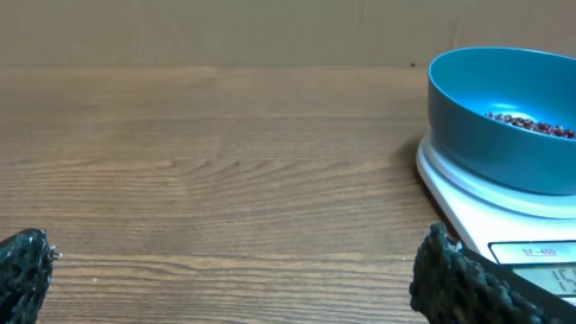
- forward gap from the fingertips along the gripper's pointing direction to the scale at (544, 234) (millimeters): 148
- sideways alignment to the scale (millimeters): right: 230
- the blue bowl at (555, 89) horizontal side vs hand: right
- gripper advance to level with the display (millimeters): 114
- lateral gap from the fingertips to the display (millimeters): right: 219
